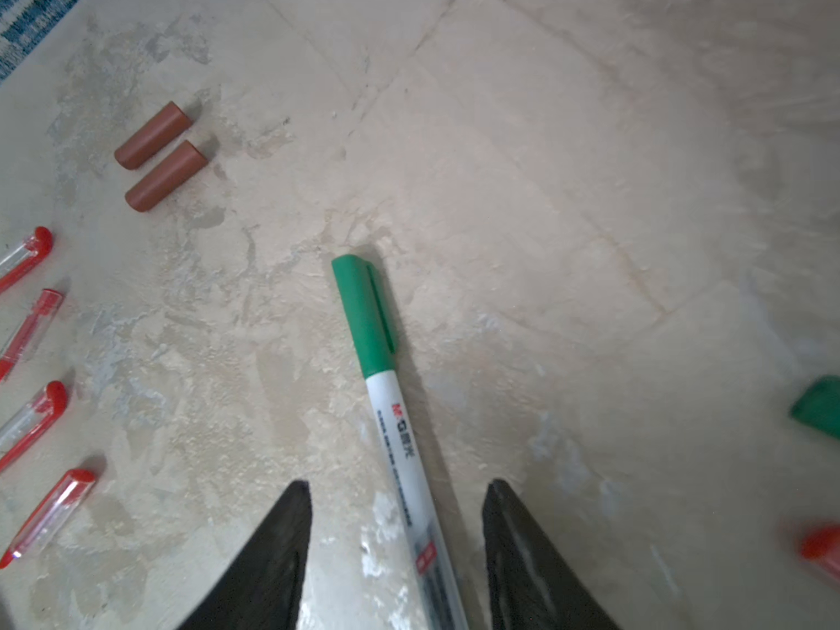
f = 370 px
tcp to the red pen at 19,348 along the approach axis, how far
Answer in inches. Round it. Don't use digits. -> four inches
In which lateral direction, left or right, does the red pen at 19,348 sit relative to the gripper? -> left
